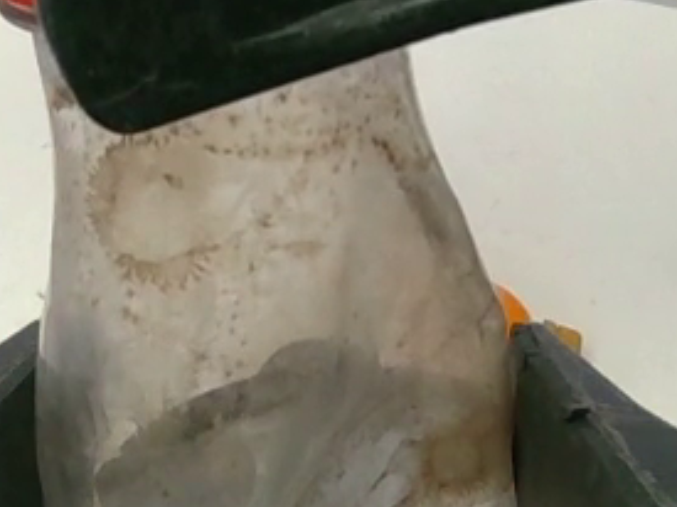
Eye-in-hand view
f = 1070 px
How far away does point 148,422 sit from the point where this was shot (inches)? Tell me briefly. Point 148,422 is at a depth of 4.0 in.
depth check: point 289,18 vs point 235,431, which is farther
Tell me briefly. Of point 289,18 and point 235,431, the one with the larger depth is point 235,431.
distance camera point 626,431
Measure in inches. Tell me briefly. Measured from the camera, point 626,431 is 4.0 in away.
